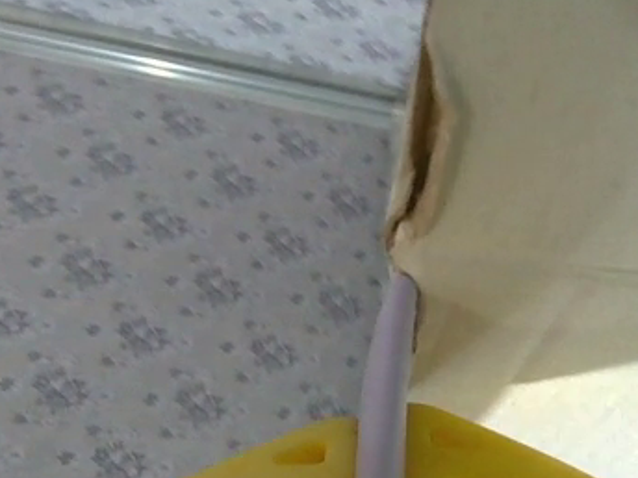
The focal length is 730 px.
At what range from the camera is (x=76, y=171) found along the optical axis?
29.84 inches

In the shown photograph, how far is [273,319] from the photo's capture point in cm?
76.5

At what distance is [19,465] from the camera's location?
0.677m

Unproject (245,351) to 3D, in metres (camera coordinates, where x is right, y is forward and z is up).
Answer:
(-0.073, 0.750, -0.112)

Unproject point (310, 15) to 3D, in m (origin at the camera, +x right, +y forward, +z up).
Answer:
(-0.008, 0.713, 0.224)

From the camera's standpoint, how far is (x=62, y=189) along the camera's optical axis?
0.749 metres

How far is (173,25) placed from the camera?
2.491 feet

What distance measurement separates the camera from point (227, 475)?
0.255 ft

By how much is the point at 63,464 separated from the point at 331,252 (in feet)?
1.074

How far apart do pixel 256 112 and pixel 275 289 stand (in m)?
0.206

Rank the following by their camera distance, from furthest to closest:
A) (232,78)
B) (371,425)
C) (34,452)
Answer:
(232,78)
(34,452)
(371,425)

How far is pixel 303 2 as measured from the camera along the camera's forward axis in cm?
69.4

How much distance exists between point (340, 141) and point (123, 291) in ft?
0.956

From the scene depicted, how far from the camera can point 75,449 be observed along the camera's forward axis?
0.691m

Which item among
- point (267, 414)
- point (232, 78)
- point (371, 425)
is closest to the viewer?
point (371, 425)

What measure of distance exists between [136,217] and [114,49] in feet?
0.609

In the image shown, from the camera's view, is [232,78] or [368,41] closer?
[368,41]

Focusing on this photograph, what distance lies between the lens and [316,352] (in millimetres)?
765

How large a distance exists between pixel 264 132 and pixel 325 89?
8.6 centimetres

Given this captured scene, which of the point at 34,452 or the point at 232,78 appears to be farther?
the point at 232,78

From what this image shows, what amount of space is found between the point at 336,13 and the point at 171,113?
0.219 m

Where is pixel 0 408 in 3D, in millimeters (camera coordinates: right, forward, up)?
(-286, 686, -152)

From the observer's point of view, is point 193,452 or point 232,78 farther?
point 232,78
